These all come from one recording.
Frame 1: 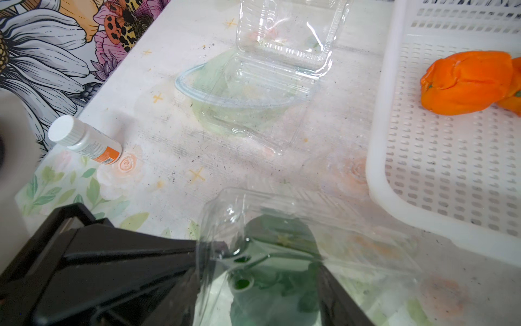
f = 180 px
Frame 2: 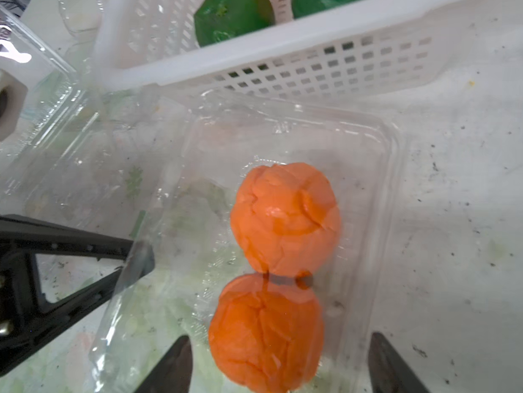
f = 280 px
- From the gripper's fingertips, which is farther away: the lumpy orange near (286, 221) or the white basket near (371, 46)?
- The white basket.
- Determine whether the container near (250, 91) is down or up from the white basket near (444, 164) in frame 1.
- Up.
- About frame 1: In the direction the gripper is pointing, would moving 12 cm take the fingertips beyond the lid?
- No.
